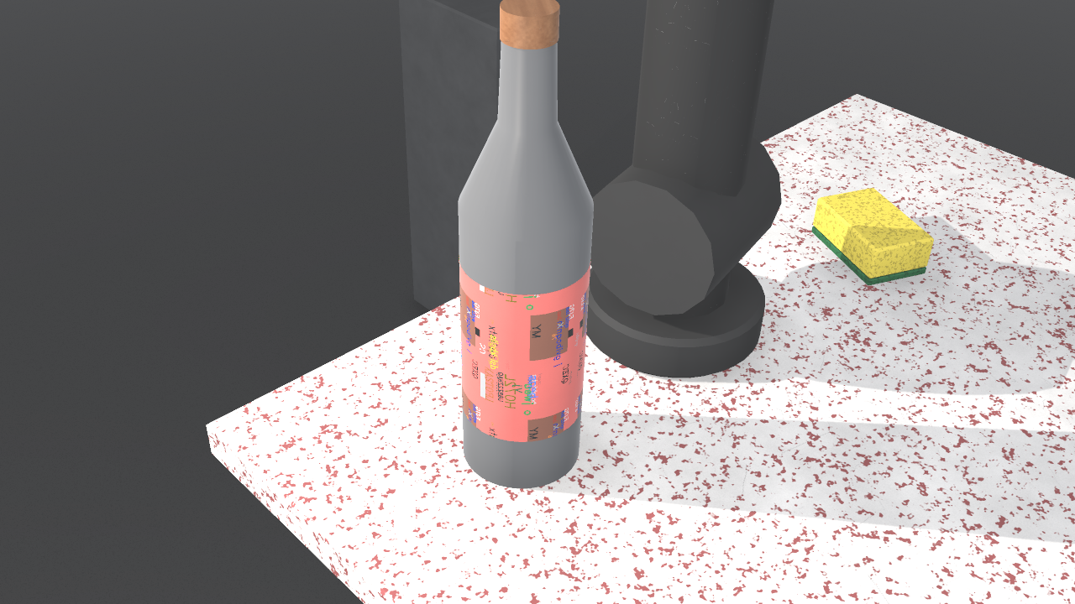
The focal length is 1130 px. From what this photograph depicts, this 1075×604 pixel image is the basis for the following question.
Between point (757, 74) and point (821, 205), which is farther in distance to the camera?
point (821, 205)

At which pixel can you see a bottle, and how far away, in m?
(524, 270), 0.615 m

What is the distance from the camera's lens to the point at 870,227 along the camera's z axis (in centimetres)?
90.8

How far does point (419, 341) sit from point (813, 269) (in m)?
0.327

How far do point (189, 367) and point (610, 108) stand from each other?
147.1cm

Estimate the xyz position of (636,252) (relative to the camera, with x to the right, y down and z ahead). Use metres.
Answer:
(0.067, -0.033, 0.766)

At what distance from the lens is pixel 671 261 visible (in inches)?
29.63

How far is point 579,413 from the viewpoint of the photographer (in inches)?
27.89

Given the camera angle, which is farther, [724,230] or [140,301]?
[140,301]

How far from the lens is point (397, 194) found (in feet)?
9.117

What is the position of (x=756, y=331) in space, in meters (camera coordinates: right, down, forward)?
(0.157, 0.021, 0.814)

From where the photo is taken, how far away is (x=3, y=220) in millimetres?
2643

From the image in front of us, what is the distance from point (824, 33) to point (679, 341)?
10.220ft

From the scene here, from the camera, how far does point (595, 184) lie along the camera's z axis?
9.319 ft

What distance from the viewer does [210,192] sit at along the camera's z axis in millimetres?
2765

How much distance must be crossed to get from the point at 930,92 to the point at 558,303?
9.765ft

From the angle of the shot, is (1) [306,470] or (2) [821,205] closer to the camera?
(1) [306,470]

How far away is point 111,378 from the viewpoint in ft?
7.194
